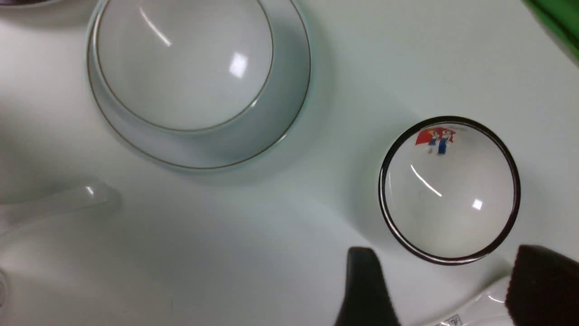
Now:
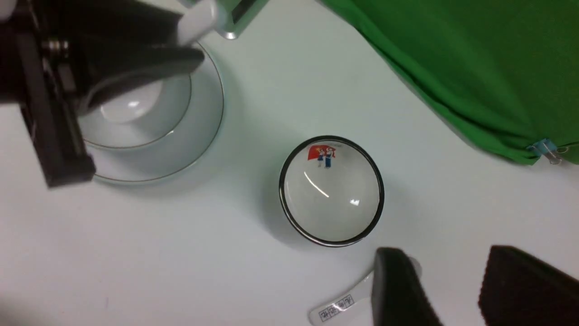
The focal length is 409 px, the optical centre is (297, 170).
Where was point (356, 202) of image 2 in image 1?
[479, 204]
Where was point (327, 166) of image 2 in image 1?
[441, 153]
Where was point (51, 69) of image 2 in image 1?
moved
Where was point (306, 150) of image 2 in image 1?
[415, 135]
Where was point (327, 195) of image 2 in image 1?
[440, 194]
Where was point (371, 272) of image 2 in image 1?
[487, 289]
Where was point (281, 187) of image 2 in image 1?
[382, 185]
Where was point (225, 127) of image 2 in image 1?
[311, 99]
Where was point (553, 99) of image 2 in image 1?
out of view
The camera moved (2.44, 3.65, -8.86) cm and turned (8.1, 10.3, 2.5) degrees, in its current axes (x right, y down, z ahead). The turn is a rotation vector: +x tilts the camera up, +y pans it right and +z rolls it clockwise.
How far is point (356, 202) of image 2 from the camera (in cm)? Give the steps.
Match in image 1: (479, 204)
Lens distortion: small
Corrected for the turn = (479, 204) rotated by (-8.1, -10.3, -2.5) degrees = (402, 253)
Parallax in y = 253 - 202 = 51 px
Pixels from centre = 253 - 170 = 83 px
Depth = (focal length * move down - pixels from centre * move ahead) / parallax = (409 * 3.65 - 83 * (-8.86)) / 51 = (1492.85 - (-735.38)) / 51 = 2228.23 / 51 = 43.7 cm
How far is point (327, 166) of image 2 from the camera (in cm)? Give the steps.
Match in image 1: (441, 153)
Lens distortion: small
Corrected for the turn = (441, 153) rotated by (-8.1, -10.3, -2.5) degrees = (363, 206)
Parallax in y = 206 - 166 = 40 px
Pixels from centre = 206 - 170 = 36 px
Depth = (focal length * move down - pixels from centre * move ahead) / parallax = (409 * 3.65 - 36 * (-8.86)) / 40 = (1492.85 - (-318.96)) / 40 = 1811.81 / 40 = 45.3 cm
